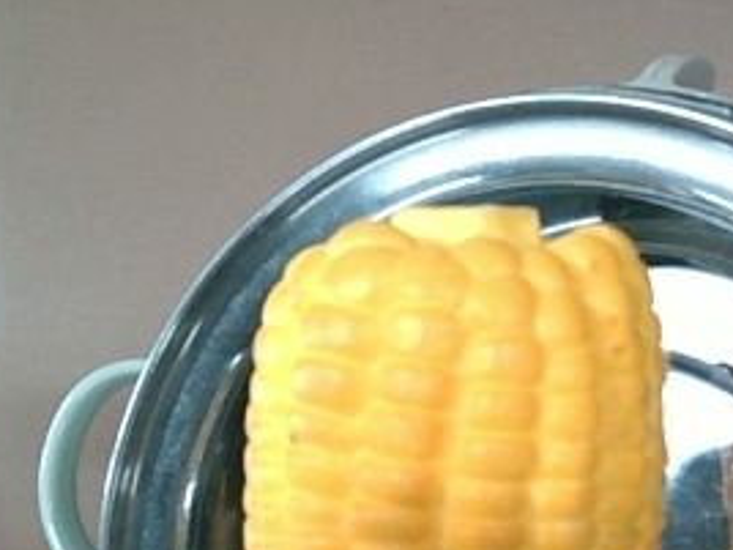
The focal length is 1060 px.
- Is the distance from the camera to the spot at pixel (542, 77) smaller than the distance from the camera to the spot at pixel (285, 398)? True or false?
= False
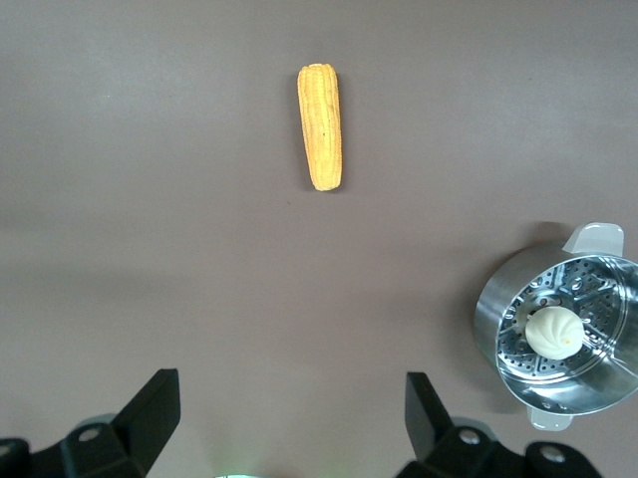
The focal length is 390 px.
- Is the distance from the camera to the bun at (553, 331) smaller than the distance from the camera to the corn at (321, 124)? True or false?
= False
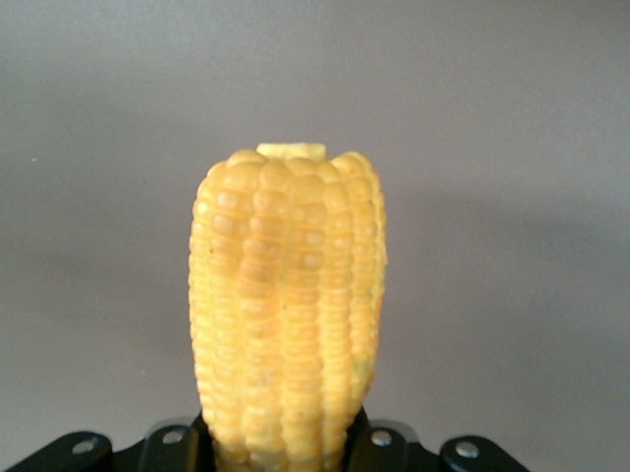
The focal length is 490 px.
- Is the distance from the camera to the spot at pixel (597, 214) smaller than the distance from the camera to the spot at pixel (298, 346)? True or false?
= False
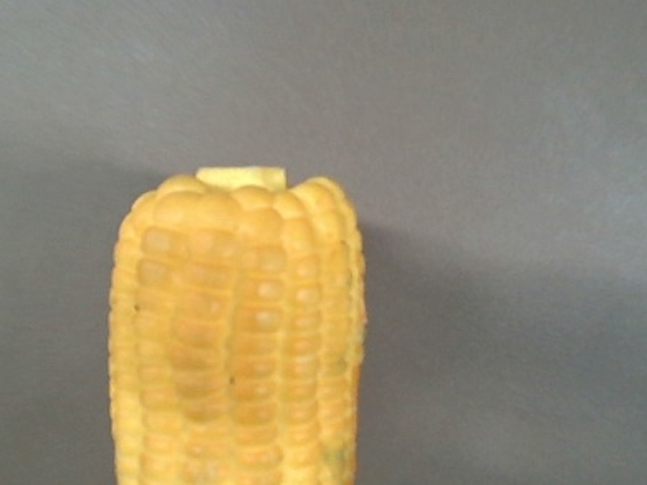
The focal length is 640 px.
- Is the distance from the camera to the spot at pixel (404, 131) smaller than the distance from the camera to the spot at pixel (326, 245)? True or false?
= False
